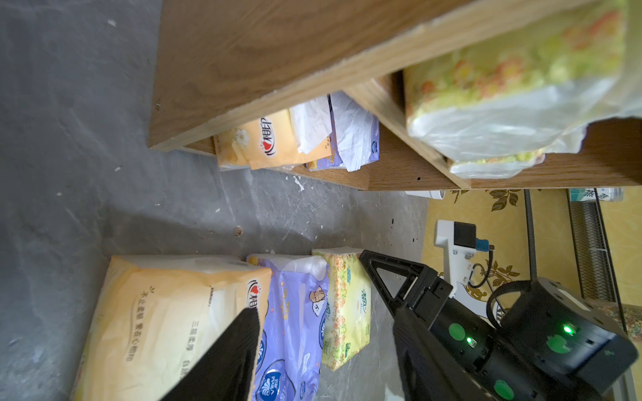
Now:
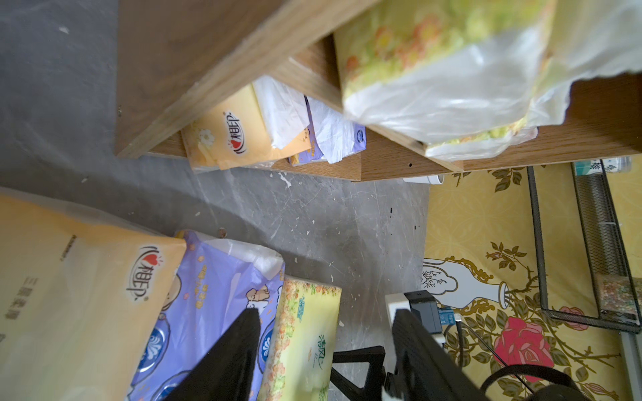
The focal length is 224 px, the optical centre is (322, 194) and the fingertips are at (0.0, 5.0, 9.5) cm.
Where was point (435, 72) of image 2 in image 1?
[510, 104]
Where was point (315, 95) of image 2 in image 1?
[374, 110]
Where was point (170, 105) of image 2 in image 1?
[237, 107]
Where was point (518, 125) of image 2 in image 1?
[541, 151]
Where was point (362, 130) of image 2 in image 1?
[377, 141]
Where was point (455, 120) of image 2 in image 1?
[494, 142]
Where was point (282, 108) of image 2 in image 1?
[310, 114]
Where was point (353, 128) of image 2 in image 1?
[371, 139]
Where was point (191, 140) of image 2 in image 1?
[223, 139]
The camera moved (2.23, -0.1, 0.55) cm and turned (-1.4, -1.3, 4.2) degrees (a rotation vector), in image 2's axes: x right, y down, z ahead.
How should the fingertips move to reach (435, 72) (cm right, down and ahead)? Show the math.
Match in image 1: (510, 104)
Lens distortion: small
Without the rotation = (510, 104) rotated by (1.4, 1.3, -4.2) degrees = (513, 82)
Disparity in x = 513 - 435 = 78 px
Pixels from centre = 513 - 322 = 191 px
Depth = (focal length * move right - pixels from centre * move ahead) / disparity = (224 * 2.23 - 191 * 0.55) / 78 = (499.52 - 105.05) / 78 = 394.47 / 78 = 5.1 cm
Right of the camera: about 2.5 cm
Down from the camera: about -2.6 cm
From the fingertips = (right, down, depth) - fingertips = (2.5, -2.6, 5.1) - (0.0, 5.0, 9.5) = (2.5, -7.6, -4.4) cm
Would closing now pinch that exact spot? no
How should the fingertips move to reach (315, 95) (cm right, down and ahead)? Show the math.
Match in image 1: (374, 110)
Lens distortion: small
Without the rotation = (374, 110) rotated by (1.4, 1.3, -4.2) degrees = (373, 99)
Disparity in x = 373 - 315 = 58 px
Pixels from centre = 373 - 322 = 51 px
Depth = (focal length * move right - pixels from centre * move ahead) / disparity = (224 * 2.23 - 51 * 0.55) / 58 = (499.52 - 28.05) / 58 = 471.47 / 58 = 8.1 cm
Right of the camera: about -0.3 cm
Down from the camera: about -3.4 cm
From the fingertips = (right, down, depth) - fingertips = (-0.3, -3.4, 8.1) - (0.0, 5.0, 9.5) = (-0.3, -8.4, -1.4) cm
Would closing now pinch that exact spot? no
